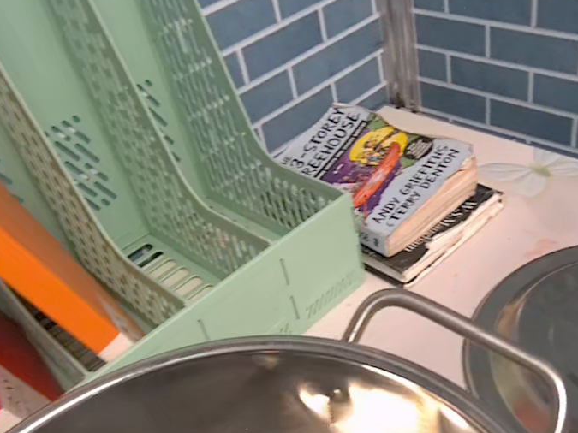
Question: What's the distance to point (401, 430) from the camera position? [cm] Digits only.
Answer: 21.5

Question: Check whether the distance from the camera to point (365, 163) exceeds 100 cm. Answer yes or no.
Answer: No

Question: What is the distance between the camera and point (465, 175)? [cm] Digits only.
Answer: 55.1

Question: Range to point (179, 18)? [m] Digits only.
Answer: 0.568

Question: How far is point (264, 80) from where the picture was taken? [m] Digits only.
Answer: 0.719

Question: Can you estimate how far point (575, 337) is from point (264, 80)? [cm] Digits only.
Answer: 45.7

